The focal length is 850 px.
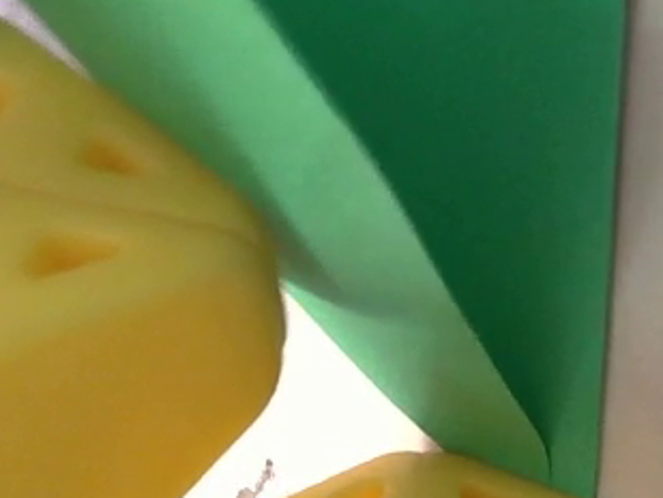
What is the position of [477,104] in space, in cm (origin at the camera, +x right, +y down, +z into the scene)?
(1.1, -1.1, 6.0)

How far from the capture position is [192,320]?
2.45 inches

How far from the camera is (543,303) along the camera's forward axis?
67 millimetres

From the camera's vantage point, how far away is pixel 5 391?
0.177ft

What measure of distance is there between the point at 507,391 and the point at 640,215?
0.024 meters

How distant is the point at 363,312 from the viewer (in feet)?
0.263

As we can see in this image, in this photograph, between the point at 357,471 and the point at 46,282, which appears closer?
the point at 46,282

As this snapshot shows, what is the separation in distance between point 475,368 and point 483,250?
0.014 meters

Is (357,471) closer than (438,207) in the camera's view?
No

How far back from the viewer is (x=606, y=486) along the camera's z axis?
0.072m

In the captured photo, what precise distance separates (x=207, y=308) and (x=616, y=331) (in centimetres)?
3.1

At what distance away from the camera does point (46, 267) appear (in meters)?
0.061

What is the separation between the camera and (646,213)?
58 mm

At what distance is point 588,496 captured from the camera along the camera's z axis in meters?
0.074

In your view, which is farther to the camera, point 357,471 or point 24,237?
point 357,471

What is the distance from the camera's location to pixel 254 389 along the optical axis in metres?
0.068

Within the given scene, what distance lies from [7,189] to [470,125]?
3.4 centimetres

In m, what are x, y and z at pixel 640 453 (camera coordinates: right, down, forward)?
(0.025, 0.016, 0.067)

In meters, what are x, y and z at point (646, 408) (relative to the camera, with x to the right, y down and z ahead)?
(0.025, 0.012, 0.065)
